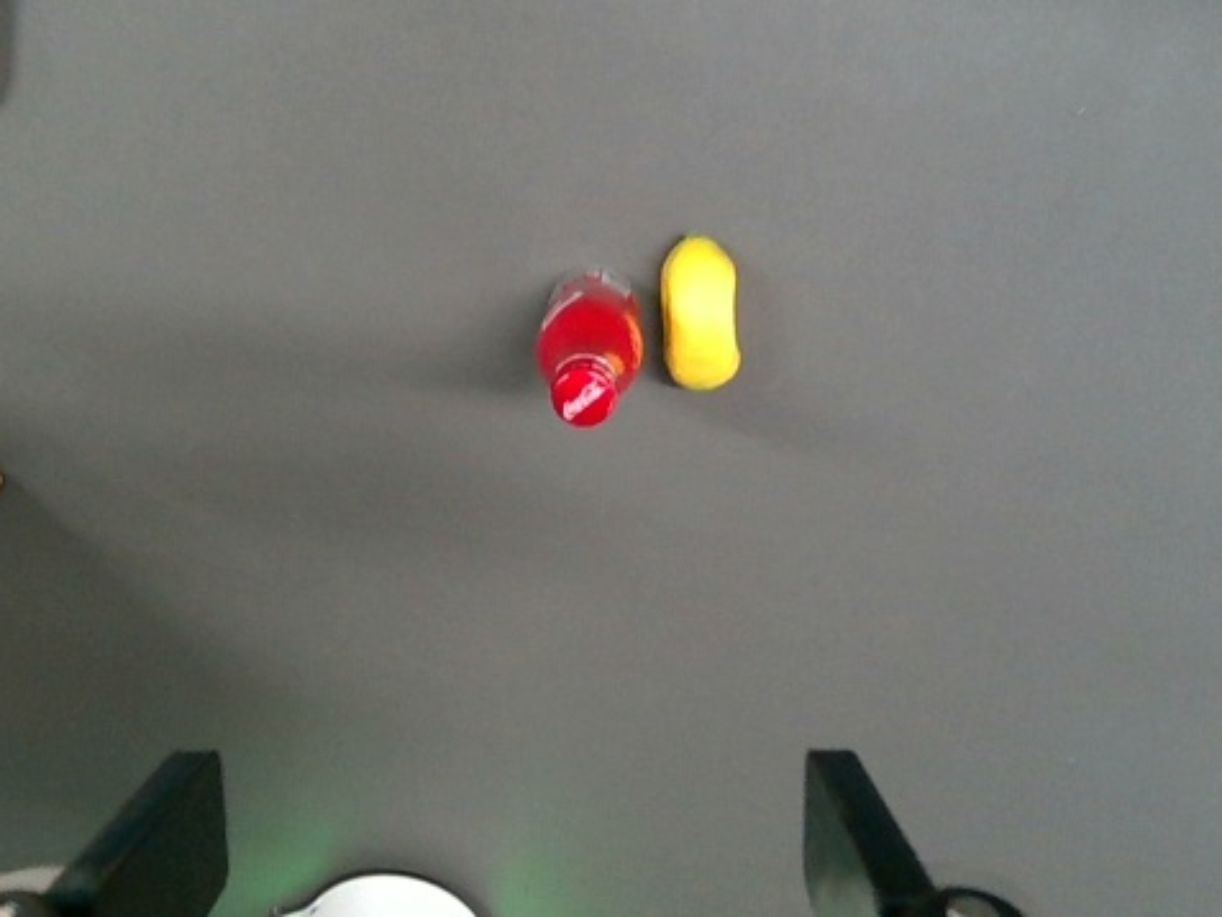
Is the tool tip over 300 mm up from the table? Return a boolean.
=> True
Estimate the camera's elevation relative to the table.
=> 570 mm
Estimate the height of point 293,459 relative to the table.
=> 0 mm
